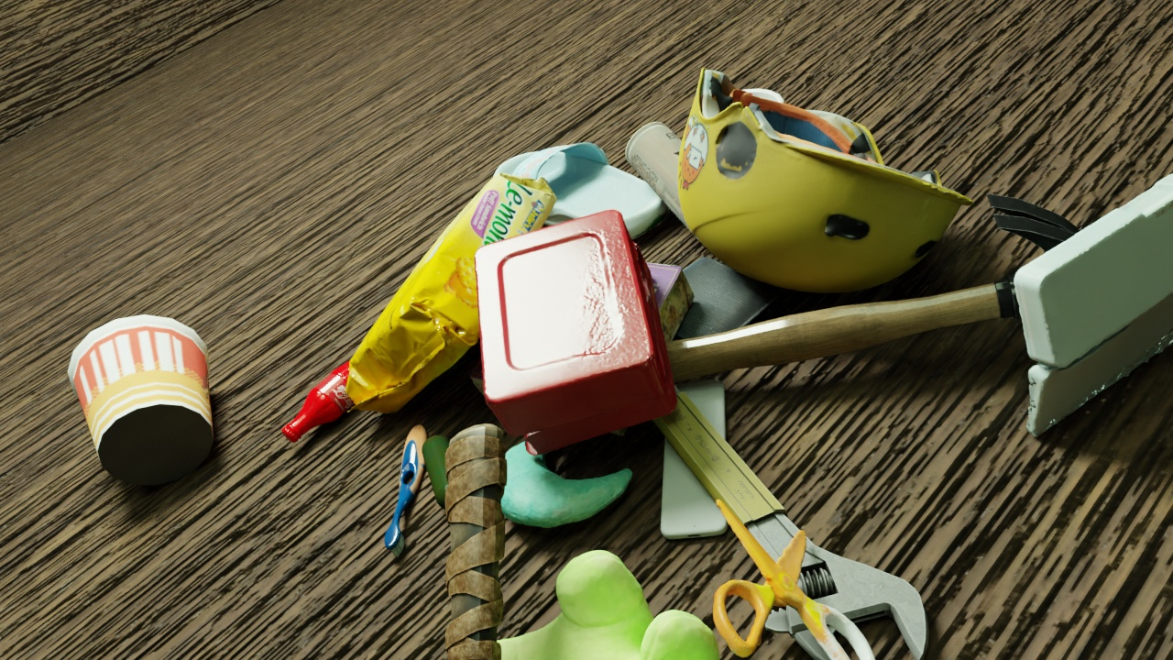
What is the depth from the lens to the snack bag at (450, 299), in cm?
76.8
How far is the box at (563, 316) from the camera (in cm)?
62.8
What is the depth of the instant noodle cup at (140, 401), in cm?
79.4
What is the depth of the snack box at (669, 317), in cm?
71.0
